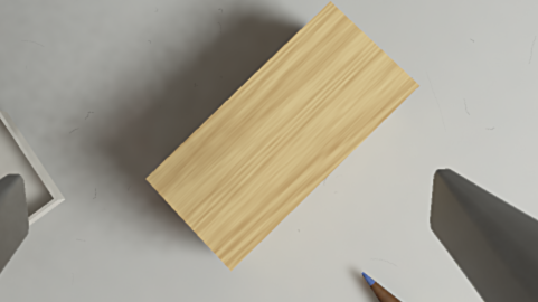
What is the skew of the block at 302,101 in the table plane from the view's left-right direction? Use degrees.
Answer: 44
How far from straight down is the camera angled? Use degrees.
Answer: 4
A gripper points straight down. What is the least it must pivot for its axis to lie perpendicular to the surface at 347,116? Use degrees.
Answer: 0
